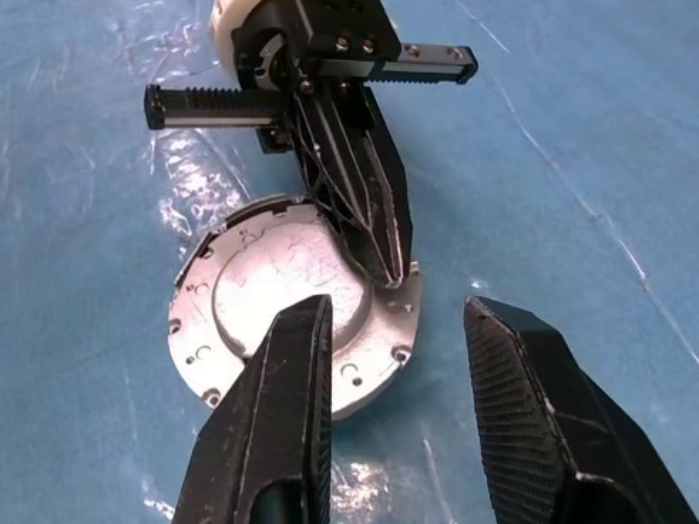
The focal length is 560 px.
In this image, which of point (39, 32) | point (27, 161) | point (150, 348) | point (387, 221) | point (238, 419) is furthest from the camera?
point (39, 32)

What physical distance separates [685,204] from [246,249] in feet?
0.67

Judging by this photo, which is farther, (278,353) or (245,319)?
(245,319)

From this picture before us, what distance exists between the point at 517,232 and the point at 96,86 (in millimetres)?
272

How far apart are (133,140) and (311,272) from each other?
17.6 centimetres

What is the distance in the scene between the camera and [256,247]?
21.5 centimetres

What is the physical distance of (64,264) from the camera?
27.4 centimetres

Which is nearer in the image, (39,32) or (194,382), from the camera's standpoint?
(194,382)

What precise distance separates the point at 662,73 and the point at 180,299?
29.0 cm

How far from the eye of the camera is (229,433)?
0.07m

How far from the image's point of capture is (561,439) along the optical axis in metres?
0.07

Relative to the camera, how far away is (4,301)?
0.870 ft

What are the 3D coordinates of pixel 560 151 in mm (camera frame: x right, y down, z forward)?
(108, -56, 292)

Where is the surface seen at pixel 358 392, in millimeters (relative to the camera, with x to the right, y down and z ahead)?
(3, 43, 186)

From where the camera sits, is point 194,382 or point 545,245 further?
point 545,245

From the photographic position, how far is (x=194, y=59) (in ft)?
1.17

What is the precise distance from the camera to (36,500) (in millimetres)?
213

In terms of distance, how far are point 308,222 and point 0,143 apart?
230mm

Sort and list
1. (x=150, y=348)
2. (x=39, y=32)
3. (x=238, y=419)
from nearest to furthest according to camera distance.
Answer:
1. (x=238, y=419)
2. (x=150, y=348)
3. (x=39, y=32)

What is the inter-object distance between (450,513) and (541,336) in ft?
0.47

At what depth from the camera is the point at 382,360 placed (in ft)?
0.62

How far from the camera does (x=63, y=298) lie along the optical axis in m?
0.26

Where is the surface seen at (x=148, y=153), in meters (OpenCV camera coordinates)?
(-0.112, -0.061, 0.312)
